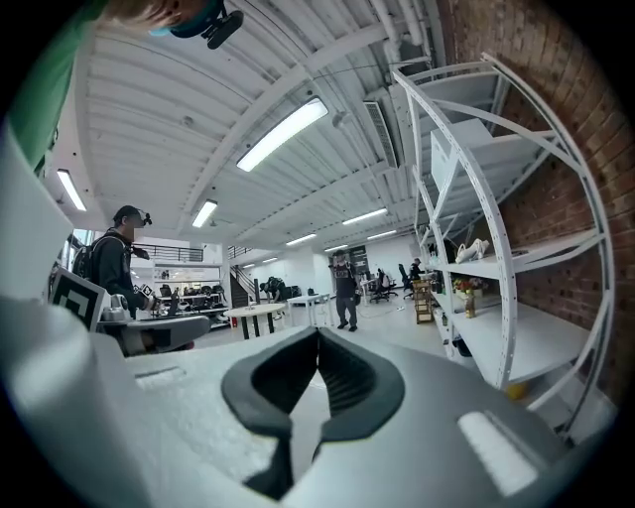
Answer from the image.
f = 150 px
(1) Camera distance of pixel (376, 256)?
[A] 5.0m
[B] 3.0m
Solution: A
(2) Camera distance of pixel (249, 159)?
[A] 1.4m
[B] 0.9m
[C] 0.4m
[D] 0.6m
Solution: A
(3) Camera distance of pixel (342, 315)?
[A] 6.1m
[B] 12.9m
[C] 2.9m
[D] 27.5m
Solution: C
